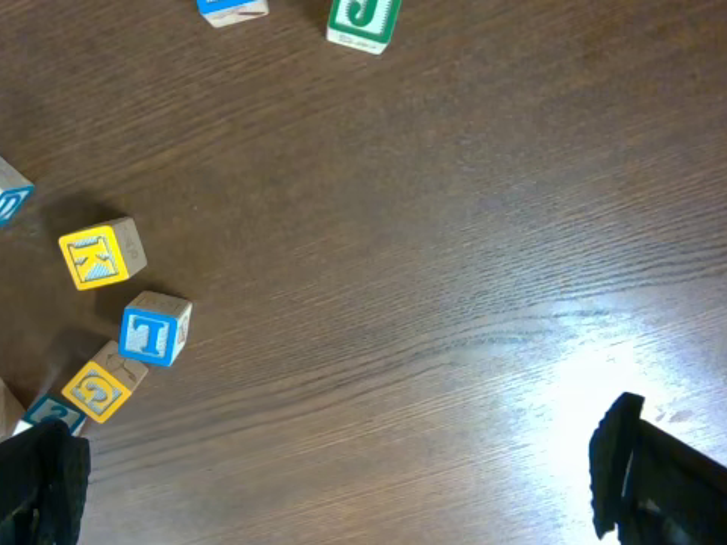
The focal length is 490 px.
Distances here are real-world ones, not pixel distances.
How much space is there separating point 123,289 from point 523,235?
24.1cm

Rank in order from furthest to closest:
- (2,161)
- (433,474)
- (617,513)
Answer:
1. (433,474)
2. (2,161)
3. (617,513)

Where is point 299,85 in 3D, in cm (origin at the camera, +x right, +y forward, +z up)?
(-3.5, 26.5, 10.2)

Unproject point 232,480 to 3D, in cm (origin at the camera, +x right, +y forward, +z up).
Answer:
(-9.0, 32.7, -14.2)

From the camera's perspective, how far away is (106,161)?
265 mm

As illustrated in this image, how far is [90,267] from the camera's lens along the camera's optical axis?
24.9 cm

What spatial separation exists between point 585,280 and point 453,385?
0.334 feet

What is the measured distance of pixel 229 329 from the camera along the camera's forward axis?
29.8cm

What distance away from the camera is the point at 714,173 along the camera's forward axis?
298 mm

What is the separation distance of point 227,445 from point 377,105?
23.5 centimetres

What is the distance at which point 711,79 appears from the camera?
28.4 centimetres

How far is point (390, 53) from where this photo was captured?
0.869ft

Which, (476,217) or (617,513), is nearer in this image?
(617,513)

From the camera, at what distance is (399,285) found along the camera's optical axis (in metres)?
0.30

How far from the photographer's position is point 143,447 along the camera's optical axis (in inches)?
12.40

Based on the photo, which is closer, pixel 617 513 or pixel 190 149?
pixel 617 513

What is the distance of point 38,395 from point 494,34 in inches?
13.78

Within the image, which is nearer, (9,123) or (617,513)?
(617,513)

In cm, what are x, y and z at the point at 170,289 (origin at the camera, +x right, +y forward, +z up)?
(-11.7, 28.8, -1.1)

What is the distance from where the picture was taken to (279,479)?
0.33 meters

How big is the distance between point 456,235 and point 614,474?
0.21 meters

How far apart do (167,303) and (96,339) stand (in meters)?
0.06

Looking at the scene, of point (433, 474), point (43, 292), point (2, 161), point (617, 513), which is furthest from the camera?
point (433, 474)
